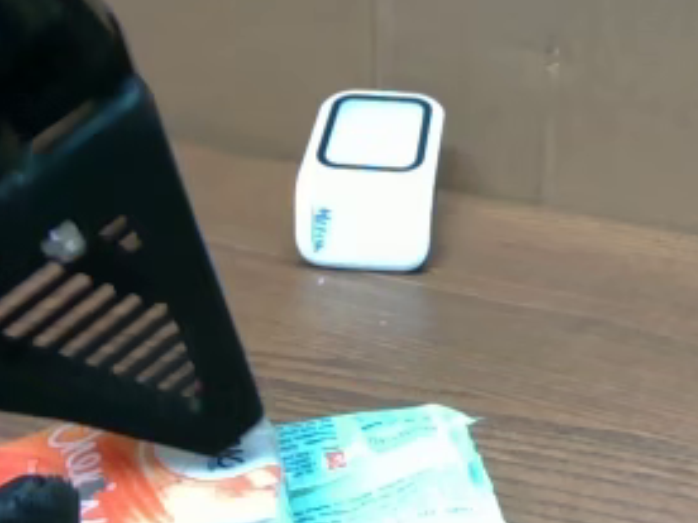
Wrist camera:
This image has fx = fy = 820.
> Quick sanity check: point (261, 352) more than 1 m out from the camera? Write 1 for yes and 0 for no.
0
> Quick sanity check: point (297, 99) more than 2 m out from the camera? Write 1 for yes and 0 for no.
0
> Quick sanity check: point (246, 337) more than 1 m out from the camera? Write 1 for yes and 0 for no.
0
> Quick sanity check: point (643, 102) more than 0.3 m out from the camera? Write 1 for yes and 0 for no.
1
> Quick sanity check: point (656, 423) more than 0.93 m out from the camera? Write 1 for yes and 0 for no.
0
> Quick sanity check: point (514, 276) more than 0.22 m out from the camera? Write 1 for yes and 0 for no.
1
